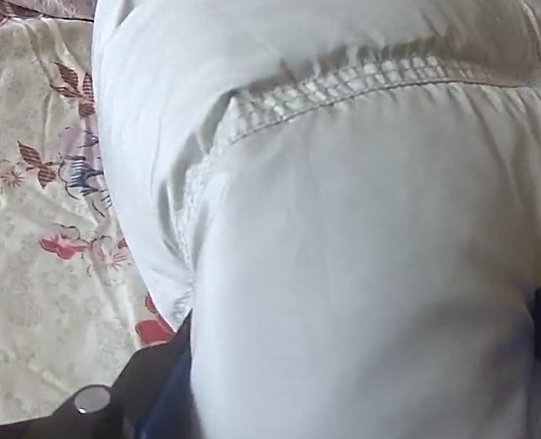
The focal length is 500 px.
1. How far back from the lens is the puffy jacket @ (369, 145)?
Options: 4.1 inches | 1.9 inches
4.1 inches
2. What's the distance to the spot at (475, 250) from the camera position?
Options: 1.9 inches | 3.8 inches
3.8 inches
3. What's the distance from my viewpoint to the spot at (162, 135)?
Options: 2.8 inches | 4.9 inches
4.9 inches
